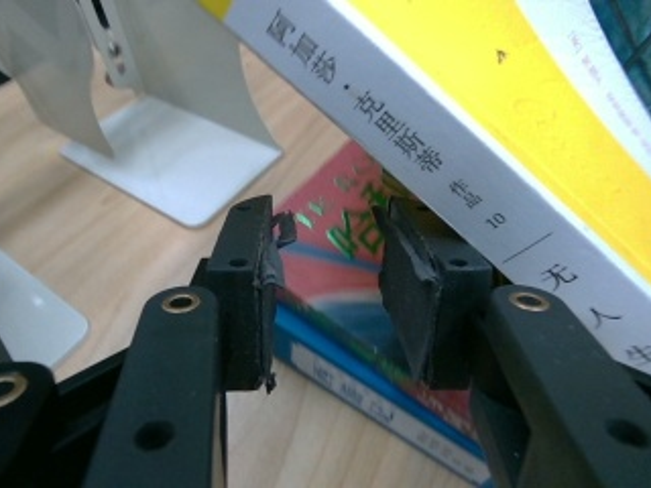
Operator: Distance between the spot at pixel (261,253) and the red book at (348,230) please
[1] 5.5 cm
[2] 9.6 cm
Robot: [2]
Operator: What is the depth value of the red book at (348,230)?
[1] 53.7 cm
[2] 18.5 cm
[3] 26.4 cm
[4] 37.7 cm
Robot: [2]
Operator: What depth would a depth sensor at the camera report for the spot at pixel (133,385)?
[1] 3.0 cm
[2] 10.7 cm
[3] 5.7 cm
Robot: [3]
Operator: how far away is the spot at pixel (208,194) from the spot at pixel (200,45)
[1] 5.8 cm
[2] 9.3 cm
Robot: [2]
